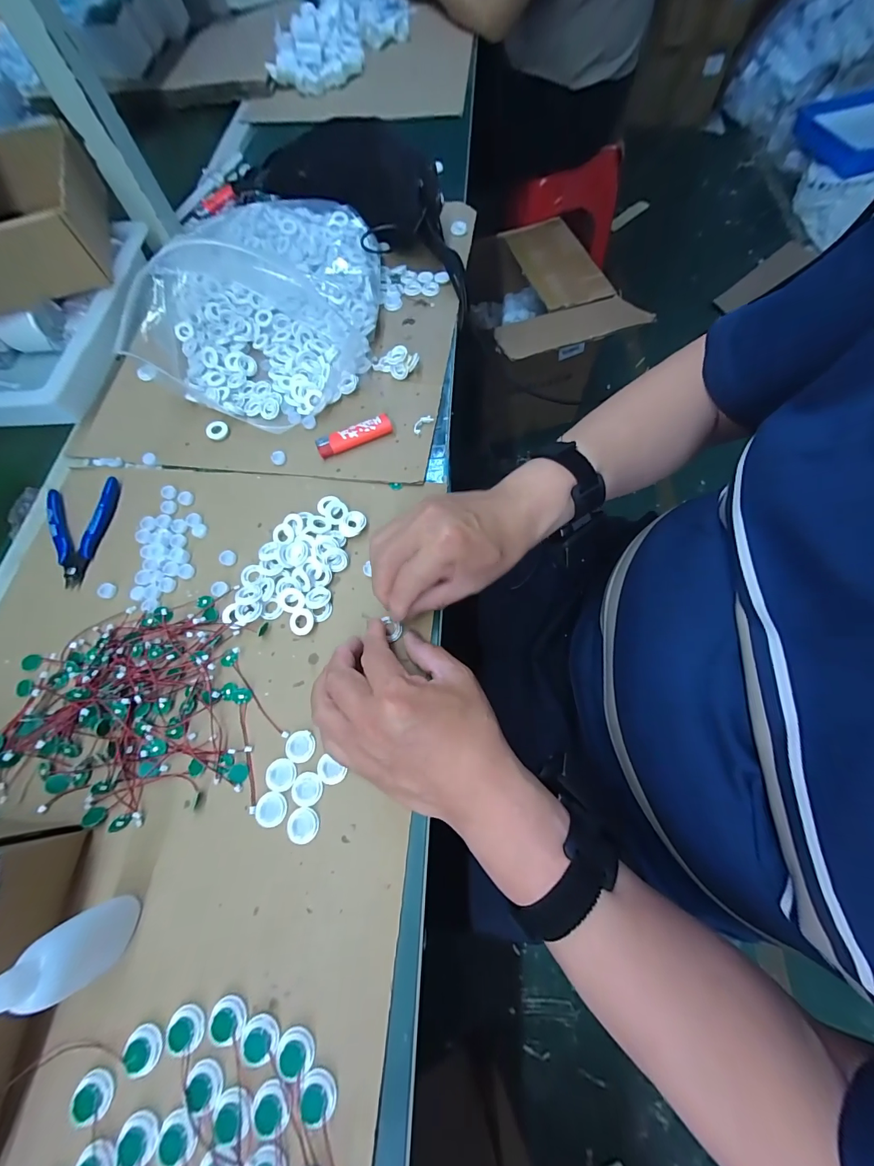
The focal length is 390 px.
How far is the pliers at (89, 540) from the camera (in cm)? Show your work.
Edge pixels: (114, 477), (66, 587)
Actual size across the view ≈ 12.0 cm
Apparent size = √((114 − 66)² + (587 − 477)²) = 120 px
Distance from the camera = focal length × actual size ÷ apparent size = 390 × 12.0 ÷ 120 = 39.0 cm
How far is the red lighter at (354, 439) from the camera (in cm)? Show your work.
Edge pixels: (317, 451), (391, 421)
Actual size across the view ≈ 8.4 cm
Apparent size = √((391 − 317)² + (451 − 421)²) = 80 px
Distance from the camera = focal length × actual size ÷ apparent size = 390 × 8.4 ÷ 80 = 41.0 cm
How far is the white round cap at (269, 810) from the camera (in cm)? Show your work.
Edge pixels: (270, 791), (270, 828)
Actual size across the view ≈ 2.8 cm
Apparent size = 828 − 791 = 37 px
Distance from the camera = focal length × actual size ÷ apparent size = 390 × 2.8 ÷ 37 = 29.5 cm
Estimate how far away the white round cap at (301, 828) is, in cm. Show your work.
Edge pixels: (303, 807), (303, 845)
Actual size across the view ≈ 2.8 cm
Apparent size = 845 − 807 = 38 px
Distance from the camera = focal length × actual size ÷ apparent size = 390 × 2.8 ÷ 38 = 28.7 cm
